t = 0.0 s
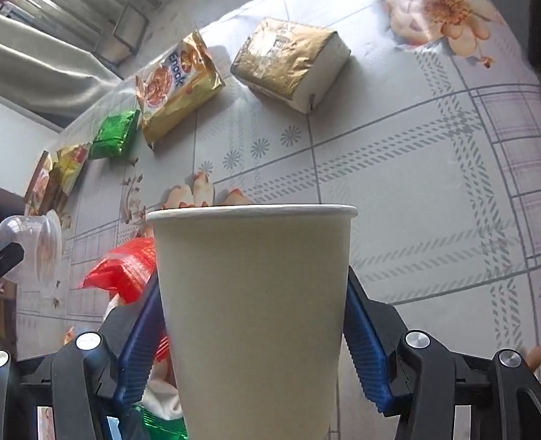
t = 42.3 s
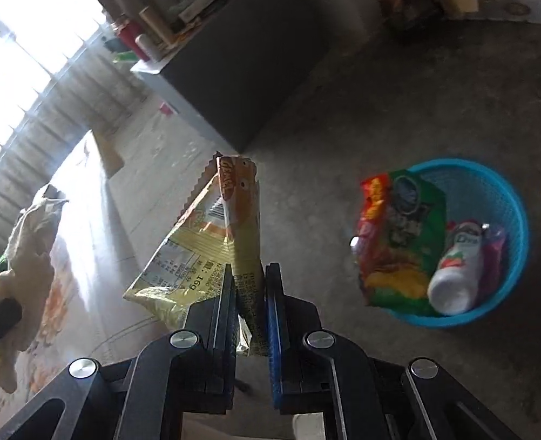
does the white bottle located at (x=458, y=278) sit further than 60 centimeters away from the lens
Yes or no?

no

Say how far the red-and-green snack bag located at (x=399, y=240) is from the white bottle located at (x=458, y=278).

10.4 centimeters

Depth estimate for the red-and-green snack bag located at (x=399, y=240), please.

43.7 centimeters

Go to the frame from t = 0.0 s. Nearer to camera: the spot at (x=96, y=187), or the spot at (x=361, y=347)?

the spot at (x=361, y=347)

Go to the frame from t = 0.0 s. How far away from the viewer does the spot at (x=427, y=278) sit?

12.5 centimeters

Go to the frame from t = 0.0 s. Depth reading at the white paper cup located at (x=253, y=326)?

8.3 centimeters

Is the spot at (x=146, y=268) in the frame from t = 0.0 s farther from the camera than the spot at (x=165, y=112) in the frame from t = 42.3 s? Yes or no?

no

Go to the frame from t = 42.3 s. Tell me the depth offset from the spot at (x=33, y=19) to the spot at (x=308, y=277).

-55.8 centimeters

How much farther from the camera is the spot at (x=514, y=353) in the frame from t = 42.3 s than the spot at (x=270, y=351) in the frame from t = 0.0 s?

37.0 centimeters

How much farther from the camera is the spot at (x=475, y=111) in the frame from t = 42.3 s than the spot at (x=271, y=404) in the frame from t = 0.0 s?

61.9 centimeters

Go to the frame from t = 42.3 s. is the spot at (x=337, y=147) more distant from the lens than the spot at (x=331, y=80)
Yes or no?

no

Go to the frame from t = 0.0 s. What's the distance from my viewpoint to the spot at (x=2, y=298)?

84.1 centimeters

